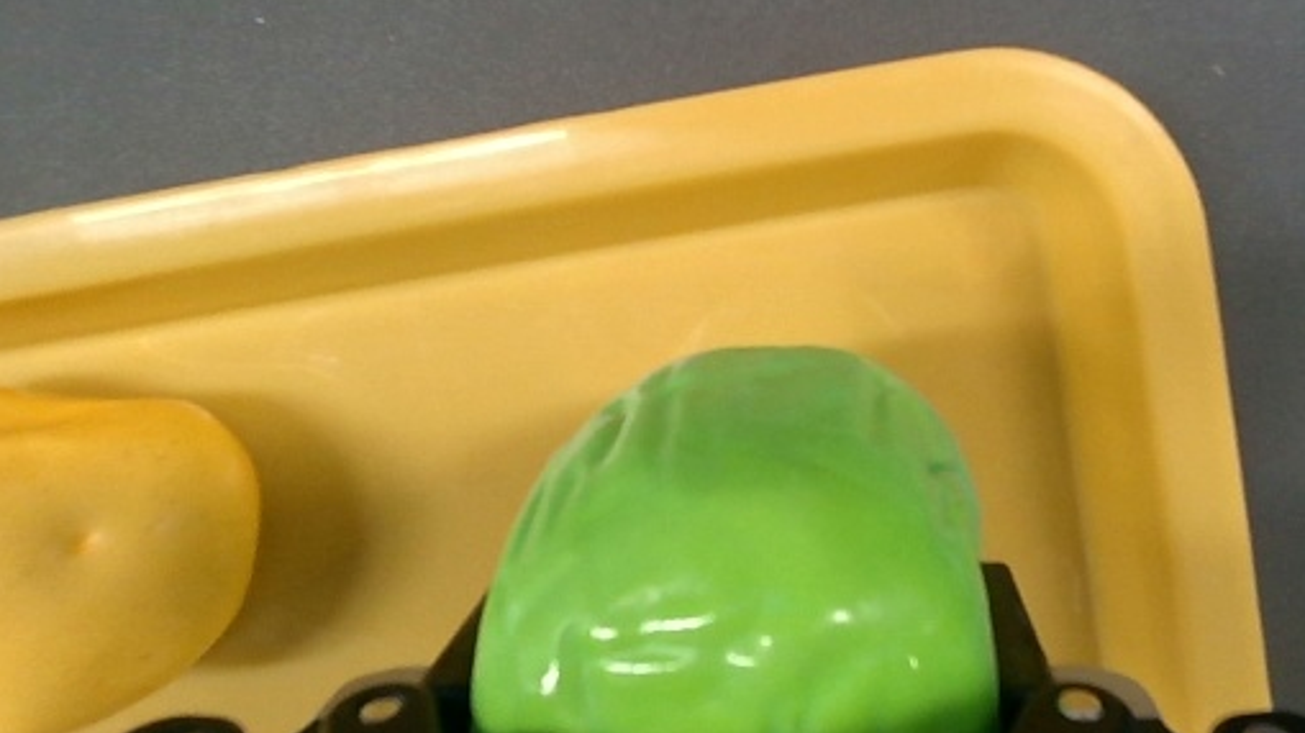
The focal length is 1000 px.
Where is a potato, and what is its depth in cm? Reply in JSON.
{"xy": [114, 503], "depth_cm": 16.4}
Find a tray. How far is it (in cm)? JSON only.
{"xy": [403, 324], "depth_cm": 20.1}
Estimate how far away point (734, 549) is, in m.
0.106
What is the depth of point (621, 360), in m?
0.202
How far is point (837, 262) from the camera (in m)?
0.200
